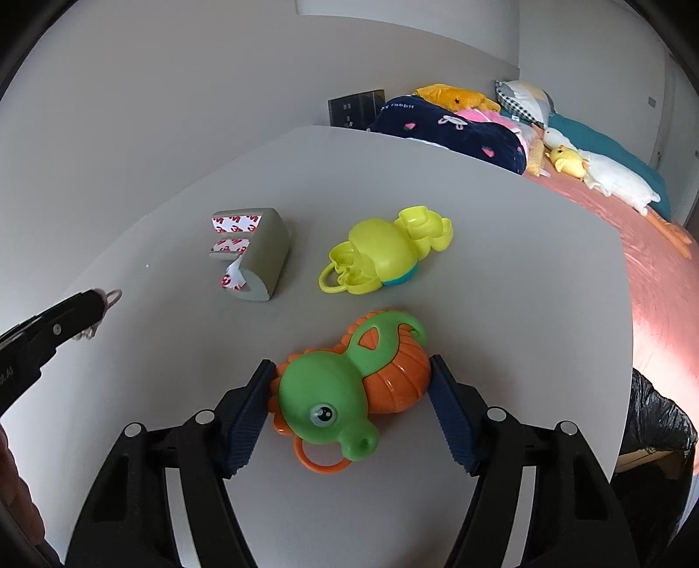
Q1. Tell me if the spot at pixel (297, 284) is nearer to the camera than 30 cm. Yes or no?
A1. yes

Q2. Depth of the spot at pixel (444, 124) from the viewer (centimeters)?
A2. 37.0 cm

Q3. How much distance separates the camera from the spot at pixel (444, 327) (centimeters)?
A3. 13.8 cm

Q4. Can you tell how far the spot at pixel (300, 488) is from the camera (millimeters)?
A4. 92 mm

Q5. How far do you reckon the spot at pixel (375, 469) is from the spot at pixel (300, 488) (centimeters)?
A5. 3.4 cm

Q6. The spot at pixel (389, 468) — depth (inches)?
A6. 3.8 in

